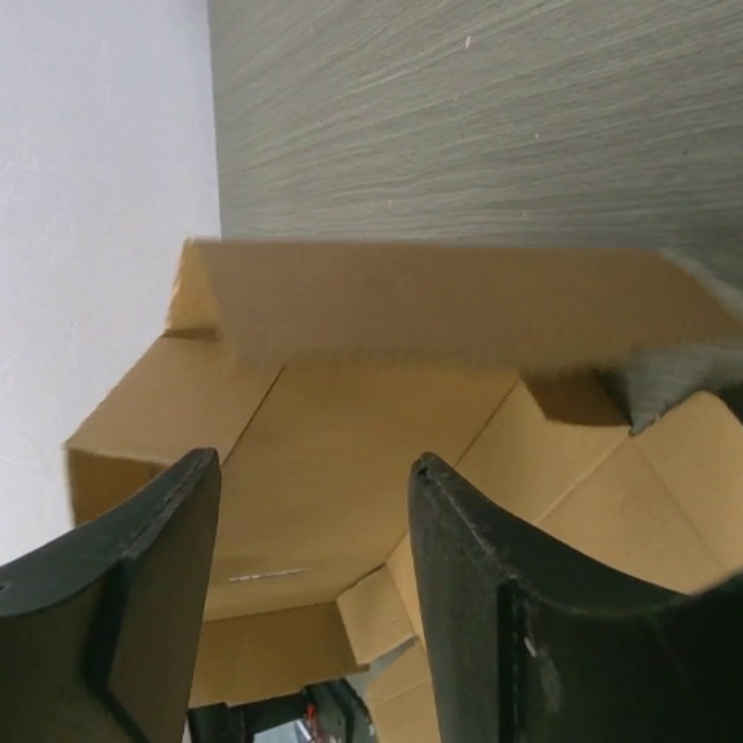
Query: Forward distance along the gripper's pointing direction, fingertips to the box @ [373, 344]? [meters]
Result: 0.037m
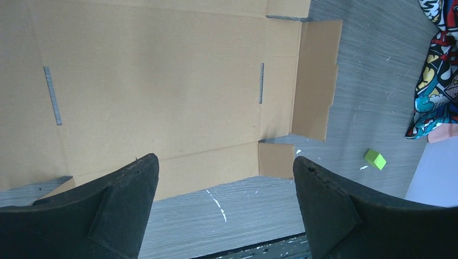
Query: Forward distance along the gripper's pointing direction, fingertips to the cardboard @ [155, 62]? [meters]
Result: 0.152m
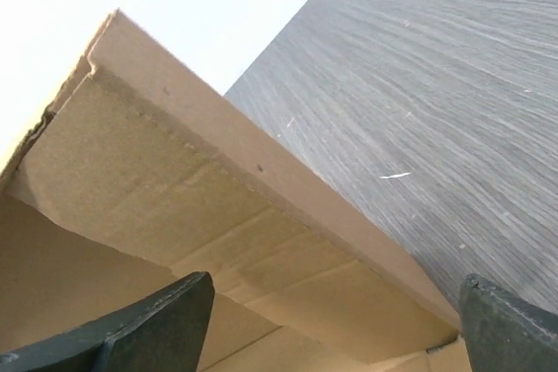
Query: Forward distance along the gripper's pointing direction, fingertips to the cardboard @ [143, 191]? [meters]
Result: 0.006m
